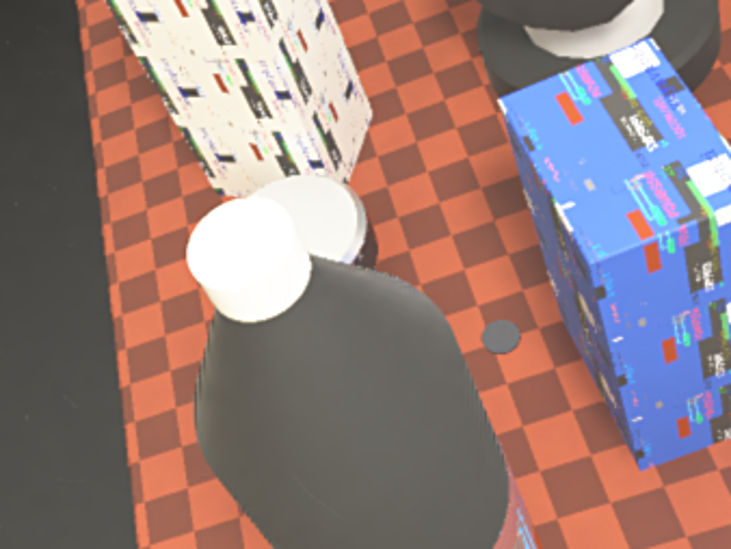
Which is closest to the camera between the bottle at <377, 476> and the box at <652, 249>? Answer in a sentence. Of the bottle at <377, 476> and the box at <652, 249>, the shallower in depth is the bottle.
Measured from the camera, is the point at <543, 55> farther than the point at <24, 277>? No.
What depth would a depth sensor at the camera report for the point at <5, 450>? In mm, please. Answer in a sentence. In camera coordinates, the point at <5, 450> has a depth of 1605 mm.
Quick check: how far is the bottle at <377, 476> from the box at <652, 249>? In mm, please. Answer in a sentence. The box at <652, 249> lies at a distance from the bottle at <377, 476> of about 161 mm.
Checking: how far is the point at <195, 517> from my camera right now? In mm, please. Answer in a sentence. From the lens, the point at <195, 517> is about 651 mm away.
need distance the point at <433, 370> to the point at <195, 517>
In mm, please. Answer in a sentence. Measured point to point, the point at <433, 370> and the point at <195, 517> are 310 mm apart.
Please compare the point at <524, 130> and the point at <433, 370> and say which is nearer to the camera. Answer in a sentence. From the camera's viewpoint, the closer of the point at <524, 130> and the point at <433, 370> is the point at <433, 370>.
